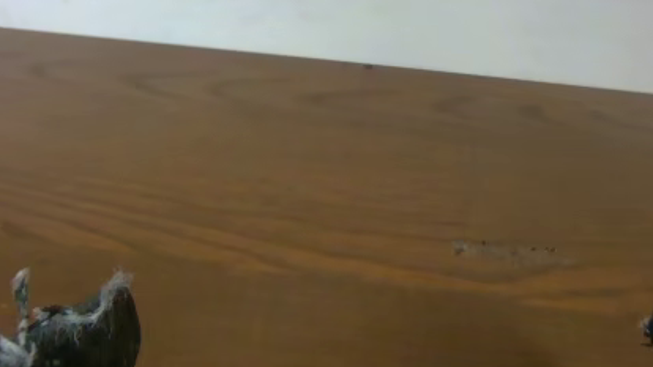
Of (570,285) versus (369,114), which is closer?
(570,285)

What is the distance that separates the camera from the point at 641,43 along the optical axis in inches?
20.63

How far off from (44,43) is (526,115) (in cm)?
56.8

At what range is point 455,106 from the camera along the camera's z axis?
52.1 centimetres

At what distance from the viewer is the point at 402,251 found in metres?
0.348

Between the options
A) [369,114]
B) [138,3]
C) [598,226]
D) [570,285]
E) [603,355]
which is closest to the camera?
[603,355]

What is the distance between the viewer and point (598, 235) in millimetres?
357

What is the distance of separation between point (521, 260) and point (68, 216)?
0.316 meters

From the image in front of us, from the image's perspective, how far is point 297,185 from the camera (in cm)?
41.0

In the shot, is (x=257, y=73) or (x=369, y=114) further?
(x=257, y=73)

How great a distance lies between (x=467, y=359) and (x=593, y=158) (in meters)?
0.262

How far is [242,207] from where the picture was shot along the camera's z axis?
1.272 ft

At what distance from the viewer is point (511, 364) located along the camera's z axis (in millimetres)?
275

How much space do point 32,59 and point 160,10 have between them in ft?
0.490

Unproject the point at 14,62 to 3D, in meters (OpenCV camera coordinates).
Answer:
(-0.343, -0.136, 0.598)

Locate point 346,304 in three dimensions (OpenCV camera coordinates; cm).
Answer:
(1.3, 7.2, 31.2)

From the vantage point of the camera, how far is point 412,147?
45.6cm

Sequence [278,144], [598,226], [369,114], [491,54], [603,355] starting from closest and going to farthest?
[603,355]
[598,226]
[278,144]
[369,114]
[491,54]

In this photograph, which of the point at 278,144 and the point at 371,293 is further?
the point at 278,144

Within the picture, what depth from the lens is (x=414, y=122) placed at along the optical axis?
49.5 centimetres

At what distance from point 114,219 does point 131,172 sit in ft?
0.192

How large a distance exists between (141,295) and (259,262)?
0.234ft

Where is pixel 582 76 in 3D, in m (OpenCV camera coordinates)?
(0.296, -0.124, 0.556)
